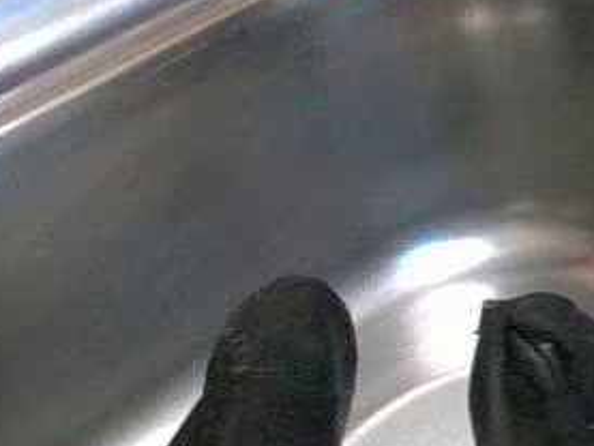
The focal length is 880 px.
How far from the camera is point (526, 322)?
83 millimetres

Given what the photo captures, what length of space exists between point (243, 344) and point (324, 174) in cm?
27.5

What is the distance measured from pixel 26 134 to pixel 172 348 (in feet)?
0.335

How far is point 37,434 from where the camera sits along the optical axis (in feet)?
1.047

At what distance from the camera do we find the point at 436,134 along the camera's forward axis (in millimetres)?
364

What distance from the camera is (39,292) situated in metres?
0.311

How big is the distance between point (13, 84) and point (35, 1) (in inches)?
1.54

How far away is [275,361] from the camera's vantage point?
78 millimetres

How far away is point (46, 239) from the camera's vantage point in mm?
308

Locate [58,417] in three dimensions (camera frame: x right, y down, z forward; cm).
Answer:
(-8.9, 7.3, 32.4)

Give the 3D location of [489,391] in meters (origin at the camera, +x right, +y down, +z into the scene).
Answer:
(0.020, 0.017, 0.088)

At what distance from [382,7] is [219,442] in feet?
0.960

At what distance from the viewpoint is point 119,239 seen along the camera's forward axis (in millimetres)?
321

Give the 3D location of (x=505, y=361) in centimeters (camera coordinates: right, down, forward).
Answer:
(2.0, 1.4, 8.3)

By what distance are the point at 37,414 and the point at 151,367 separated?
47mm

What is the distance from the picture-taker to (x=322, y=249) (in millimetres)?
366

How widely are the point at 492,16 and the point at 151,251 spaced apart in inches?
6.30

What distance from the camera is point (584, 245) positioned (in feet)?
1.206
